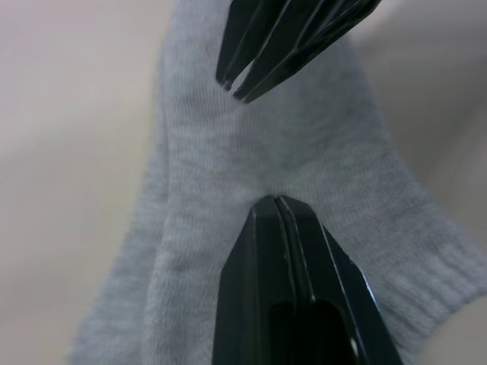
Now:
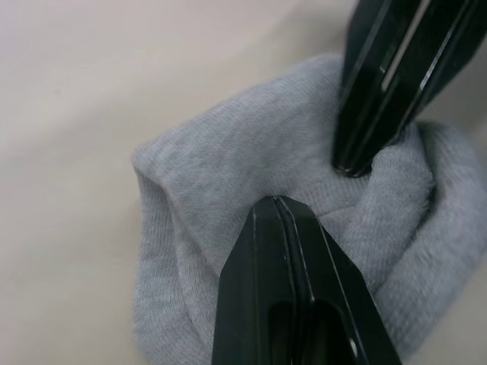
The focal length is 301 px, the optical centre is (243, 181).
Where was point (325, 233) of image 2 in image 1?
on the gripper
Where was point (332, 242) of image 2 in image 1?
on the gripper
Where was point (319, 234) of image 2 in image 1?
on the gripper
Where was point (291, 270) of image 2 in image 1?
on the gripper
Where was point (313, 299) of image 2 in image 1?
on the gripper
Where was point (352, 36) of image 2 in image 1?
moved
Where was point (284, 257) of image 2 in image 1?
on the gripper
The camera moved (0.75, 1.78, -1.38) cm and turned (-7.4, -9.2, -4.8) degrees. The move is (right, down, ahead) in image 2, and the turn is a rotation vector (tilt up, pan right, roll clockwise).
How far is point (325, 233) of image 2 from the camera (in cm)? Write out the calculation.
In image 1: it moves with the camera, so can't triangulate
Depth by eye ≈ 7.0 cm
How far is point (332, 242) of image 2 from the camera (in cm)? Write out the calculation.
In image 1: it moves with the camera, so can't triangulate
Depth by eye ≈ 6.7 cm
